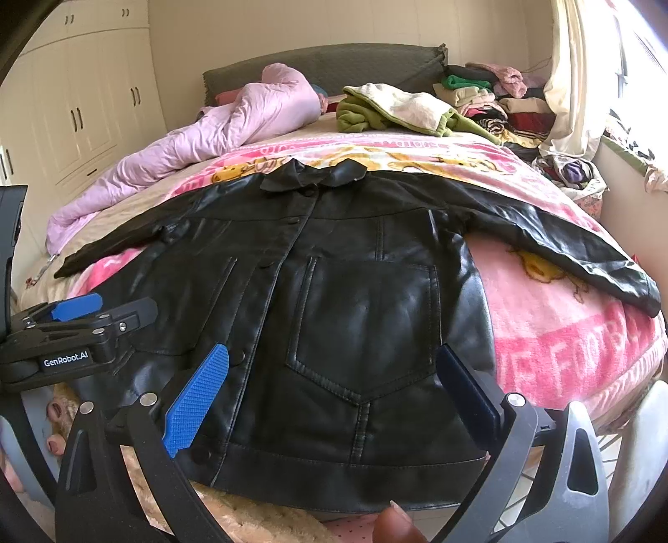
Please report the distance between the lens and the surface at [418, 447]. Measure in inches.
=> Approximately 5.8 in.
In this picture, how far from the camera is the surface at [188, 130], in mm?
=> Close to 809 mm.
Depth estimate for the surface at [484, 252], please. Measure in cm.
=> That's 27.8 cm.
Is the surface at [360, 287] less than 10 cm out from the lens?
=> No.
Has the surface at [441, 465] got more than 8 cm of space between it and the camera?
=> Yes.
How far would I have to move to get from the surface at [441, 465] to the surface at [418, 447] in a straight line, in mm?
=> It's about 24 mm.
